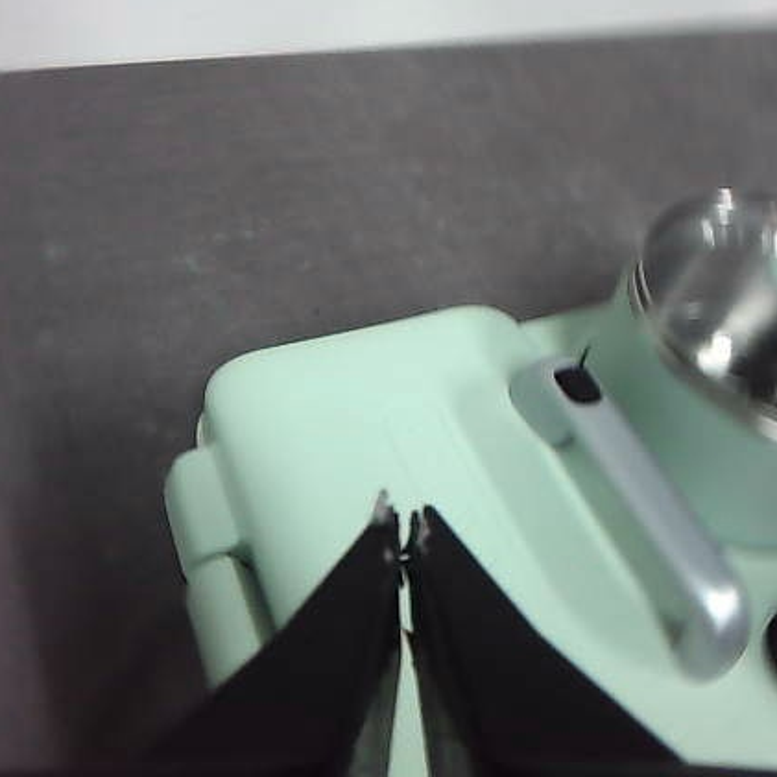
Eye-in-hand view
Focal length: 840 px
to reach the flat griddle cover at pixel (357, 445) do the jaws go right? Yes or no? No.
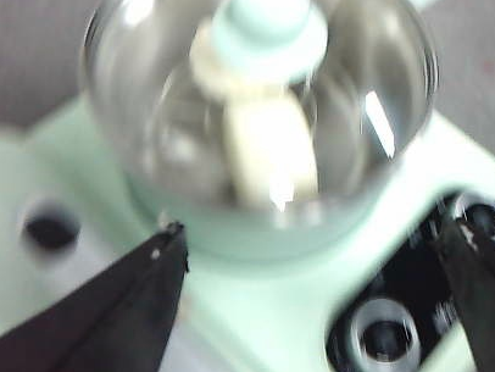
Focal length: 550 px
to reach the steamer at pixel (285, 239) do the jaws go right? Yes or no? No.
